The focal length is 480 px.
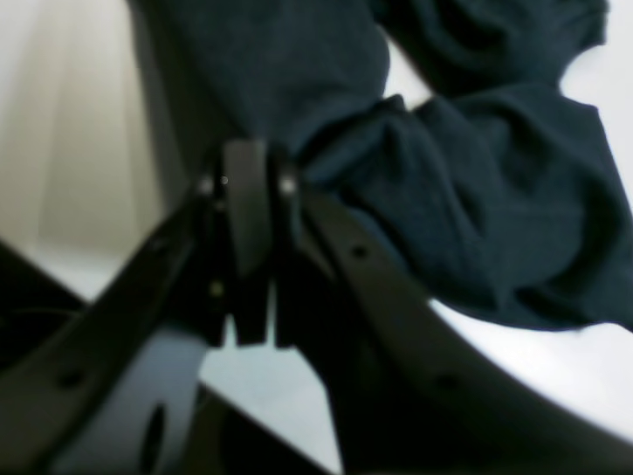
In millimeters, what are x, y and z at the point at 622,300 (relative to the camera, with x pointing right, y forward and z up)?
(124, 212, -26)

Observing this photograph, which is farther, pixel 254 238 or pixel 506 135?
pixel 506 135

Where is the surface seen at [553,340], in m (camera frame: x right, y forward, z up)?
(0.099, 0.217, -0.044)

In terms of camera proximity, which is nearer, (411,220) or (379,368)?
(379,368)

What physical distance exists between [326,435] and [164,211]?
0.104 meters

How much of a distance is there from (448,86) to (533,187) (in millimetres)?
64

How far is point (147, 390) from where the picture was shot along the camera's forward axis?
6.5 centimetres

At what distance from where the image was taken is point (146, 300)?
7.0 cm

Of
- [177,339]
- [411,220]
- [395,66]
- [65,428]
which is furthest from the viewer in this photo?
[395,66]

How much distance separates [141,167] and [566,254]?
0.584 feet

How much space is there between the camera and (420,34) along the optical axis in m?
0.230

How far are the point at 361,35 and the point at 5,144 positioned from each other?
0.499 feet

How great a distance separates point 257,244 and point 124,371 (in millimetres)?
42

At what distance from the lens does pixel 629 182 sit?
0.262 m

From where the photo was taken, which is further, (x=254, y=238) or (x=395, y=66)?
(x=395, y=66)

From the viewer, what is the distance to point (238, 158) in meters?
0.097

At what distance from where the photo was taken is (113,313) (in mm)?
67

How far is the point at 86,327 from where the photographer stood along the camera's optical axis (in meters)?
0.064

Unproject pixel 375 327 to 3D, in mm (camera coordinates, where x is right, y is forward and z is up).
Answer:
(8, 68, -12)

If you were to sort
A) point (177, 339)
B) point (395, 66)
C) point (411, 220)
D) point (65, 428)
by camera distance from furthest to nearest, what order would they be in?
point (395, 66) > point (411, 220) > point (177, 339) > point (65, 428)

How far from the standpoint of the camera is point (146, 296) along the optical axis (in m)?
0.071

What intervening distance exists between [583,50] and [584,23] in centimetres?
1.4

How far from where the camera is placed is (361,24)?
0.689ft
